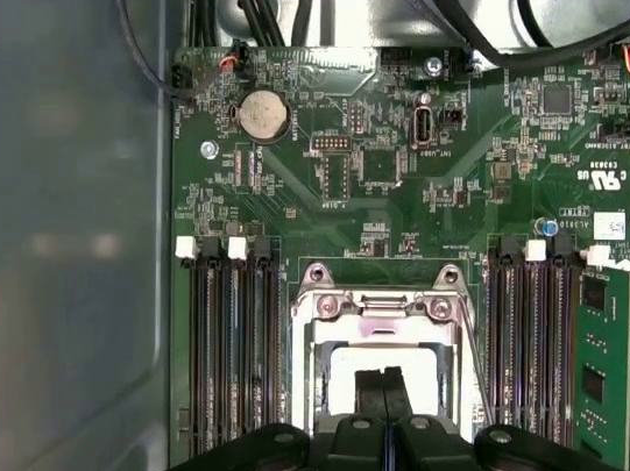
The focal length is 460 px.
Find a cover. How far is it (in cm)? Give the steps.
Location: (376, 318)
Opposite edges: (293, 349), (477, 352)
Apparent size = sqrt((477 - 293)^2 + (352 - 349)^2) = 184 px
True size: about 7.6 cm
Depth = focal length * true size / apparent size = 460 * 7.6 / 184 = 19.0 cm
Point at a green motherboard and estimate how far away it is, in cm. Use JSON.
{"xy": [450, 183], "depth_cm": 19.4}
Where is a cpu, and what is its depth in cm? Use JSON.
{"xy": [338, 364], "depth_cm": 18.6}
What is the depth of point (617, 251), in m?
0.192
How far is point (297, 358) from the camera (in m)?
0.193
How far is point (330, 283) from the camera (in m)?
0.193
